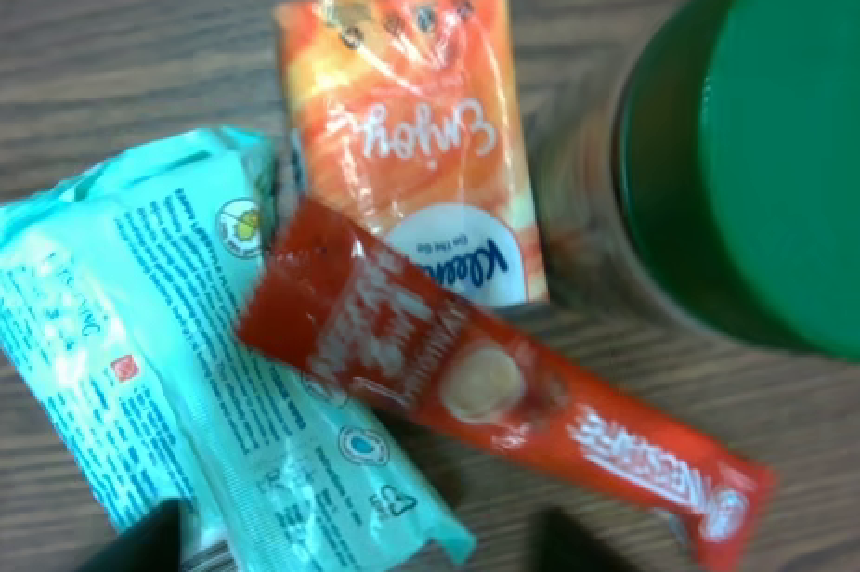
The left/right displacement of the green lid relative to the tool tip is 5.9 centimetres right.
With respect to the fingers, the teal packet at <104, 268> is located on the left.
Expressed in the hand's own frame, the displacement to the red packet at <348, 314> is 0.4 centimetres left, 2.0 centimetres up and 3.9 centimetres forward.
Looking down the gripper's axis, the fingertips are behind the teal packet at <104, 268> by 5.1 centimetres.
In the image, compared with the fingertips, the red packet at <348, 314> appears higher.
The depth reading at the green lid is 8.3 centimetres.
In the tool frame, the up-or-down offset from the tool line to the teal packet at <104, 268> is 2.5 centimetres up.
